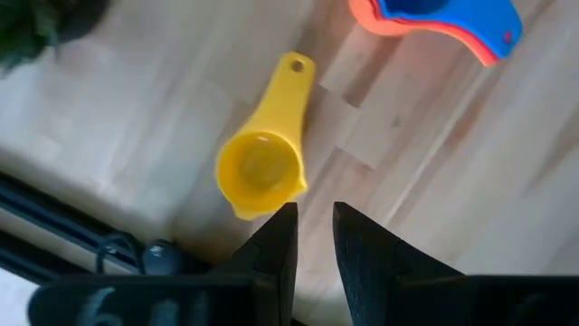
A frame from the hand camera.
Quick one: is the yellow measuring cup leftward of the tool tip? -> Yes
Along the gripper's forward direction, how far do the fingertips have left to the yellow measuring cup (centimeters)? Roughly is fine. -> ~16 centimetres
